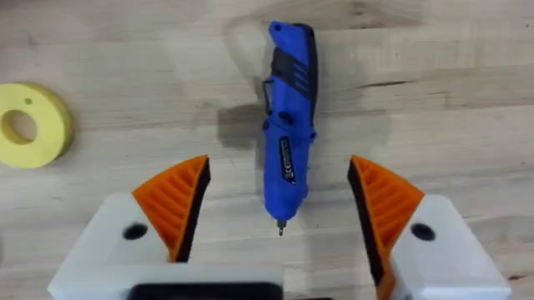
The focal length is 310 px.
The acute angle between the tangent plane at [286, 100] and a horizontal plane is 17°.
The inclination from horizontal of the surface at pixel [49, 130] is 1°.
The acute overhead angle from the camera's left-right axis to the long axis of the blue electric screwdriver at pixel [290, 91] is 89°.
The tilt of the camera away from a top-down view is 17°.
